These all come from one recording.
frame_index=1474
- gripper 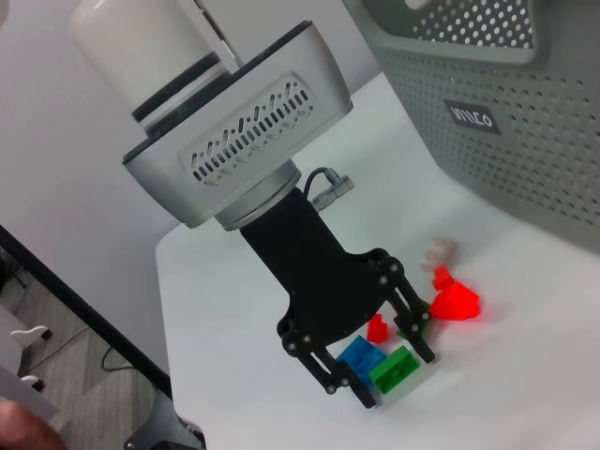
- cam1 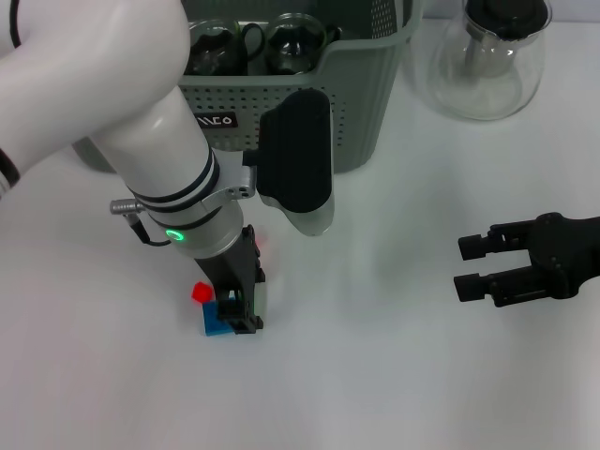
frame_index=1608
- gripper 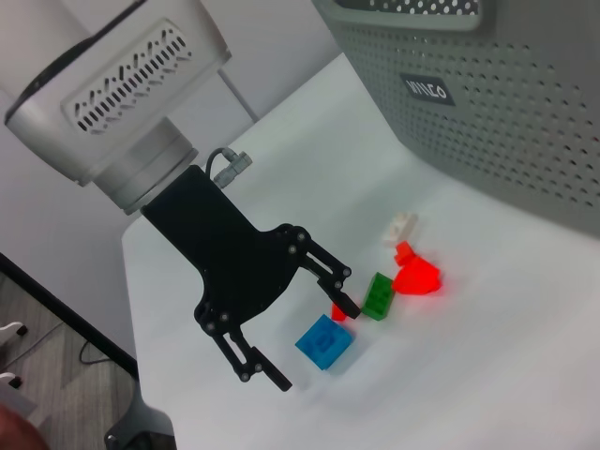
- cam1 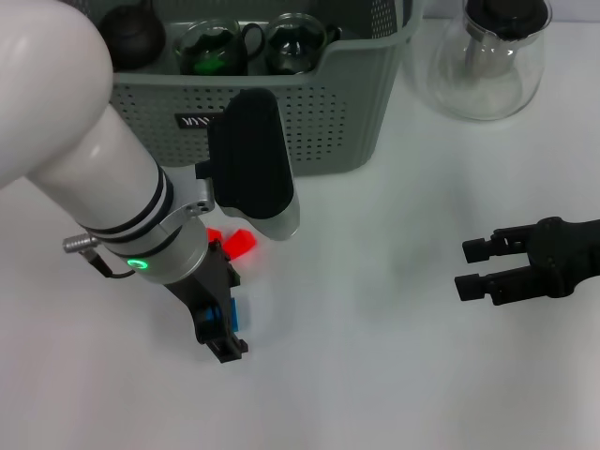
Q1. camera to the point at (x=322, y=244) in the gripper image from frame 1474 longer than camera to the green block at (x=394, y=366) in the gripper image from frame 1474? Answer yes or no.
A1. No.

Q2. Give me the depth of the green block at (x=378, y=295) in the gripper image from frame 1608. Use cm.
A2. 40

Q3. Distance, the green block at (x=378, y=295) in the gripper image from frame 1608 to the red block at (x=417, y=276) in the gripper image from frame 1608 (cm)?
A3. 3

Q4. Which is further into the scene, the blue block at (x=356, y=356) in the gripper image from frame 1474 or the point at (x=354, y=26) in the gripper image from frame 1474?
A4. point at (x=354, y=26) in the gripper image from frame 1474

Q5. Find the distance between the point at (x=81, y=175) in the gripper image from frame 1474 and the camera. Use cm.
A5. 77

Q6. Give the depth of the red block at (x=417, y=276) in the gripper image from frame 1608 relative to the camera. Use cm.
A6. 39

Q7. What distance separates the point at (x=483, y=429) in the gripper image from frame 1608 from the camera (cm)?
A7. 30

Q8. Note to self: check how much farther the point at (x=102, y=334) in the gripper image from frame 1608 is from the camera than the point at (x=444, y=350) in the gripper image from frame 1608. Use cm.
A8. 53

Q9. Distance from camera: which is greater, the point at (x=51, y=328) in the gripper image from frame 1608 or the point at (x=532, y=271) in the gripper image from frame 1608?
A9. point at (x=51, y=328) in the gripper image from frame 1608

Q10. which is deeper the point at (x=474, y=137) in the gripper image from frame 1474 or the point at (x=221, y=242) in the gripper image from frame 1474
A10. point at (x=221, y=242) in the gripper image from frame 1474

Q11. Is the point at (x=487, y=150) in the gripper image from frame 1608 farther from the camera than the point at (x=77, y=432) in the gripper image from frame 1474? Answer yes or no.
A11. No.

